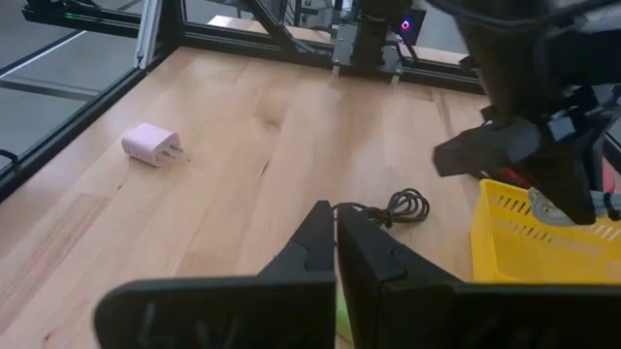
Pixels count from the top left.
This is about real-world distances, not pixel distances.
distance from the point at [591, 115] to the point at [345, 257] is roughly 7 inches
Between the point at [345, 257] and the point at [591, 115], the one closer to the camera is the point at [345, 257].
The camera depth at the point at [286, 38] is 22 inches.
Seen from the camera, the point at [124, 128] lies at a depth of 15 inches.
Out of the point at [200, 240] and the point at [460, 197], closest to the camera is the point at [200, 240].
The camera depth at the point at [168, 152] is 14 inches.
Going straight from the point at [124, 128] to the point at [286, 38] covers 12 inches.
